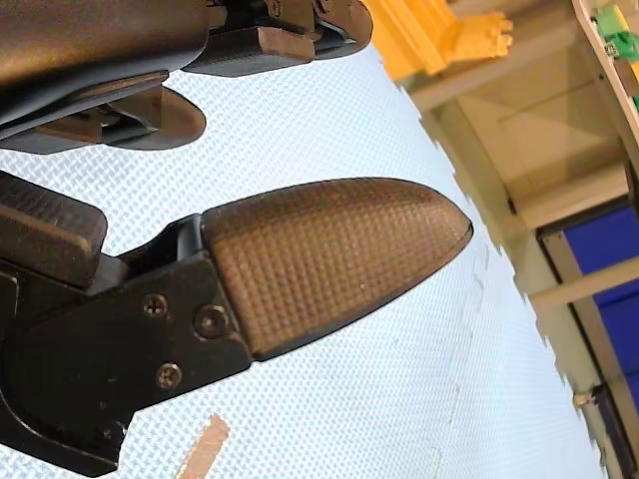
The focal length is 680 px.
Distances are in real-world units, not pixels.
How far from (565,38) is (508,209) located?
1098 millimetres

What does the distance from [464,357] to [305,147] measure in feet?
0.600

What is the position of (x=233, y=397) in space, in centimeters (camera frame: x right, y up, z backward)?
(-2.0, -5.2, -27.0)

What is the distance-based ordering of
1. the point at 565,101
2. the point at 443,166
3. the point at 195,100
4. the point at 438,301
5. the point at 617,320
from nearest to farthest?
the point at 195,100, the point at 438,301, the point at 443,166, the point at 565,101, the point at 617,320

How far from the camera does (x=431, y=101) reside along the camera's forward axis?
5.340 feet

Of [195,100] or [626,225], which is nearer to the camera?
[195,100]

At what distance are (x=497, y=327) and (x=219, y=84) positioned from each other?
29.6 centimetres

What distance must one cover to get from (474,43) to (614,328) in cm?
166.1

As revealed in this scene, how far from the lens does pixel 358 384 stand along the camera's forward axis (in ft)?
1.109

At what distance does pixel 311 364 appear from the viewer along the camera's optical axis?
1.029 feet

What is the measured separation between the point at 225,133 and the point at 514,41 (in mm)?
1533

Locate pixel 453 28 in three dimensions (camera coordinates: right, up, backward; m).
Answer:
(0.468, 0.656, -1.689)

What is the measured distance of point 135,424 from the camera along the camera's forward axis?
0.753 feet

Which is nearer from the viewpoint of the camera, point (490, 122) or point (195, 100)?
point (195, 100)

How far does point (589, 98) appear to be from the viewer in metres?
2.099

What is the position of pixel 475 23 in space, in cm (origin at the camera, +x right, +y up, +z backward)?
(52.2, 66.1, -164.5)

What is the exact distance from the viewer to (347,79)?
1.433ft

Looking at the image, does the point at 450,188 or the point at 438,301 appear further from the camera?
the point at 450,188

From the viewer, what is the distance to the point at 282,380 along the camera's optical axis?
0.295 m

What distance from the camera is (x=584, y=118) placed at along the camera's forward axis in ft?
7.078

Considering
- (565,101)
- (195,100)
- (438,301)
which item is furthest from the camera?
(565,101)

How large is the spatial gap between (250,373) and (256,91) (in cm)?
15.2

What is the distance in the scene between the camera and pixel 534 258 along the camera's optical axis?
245.5cm
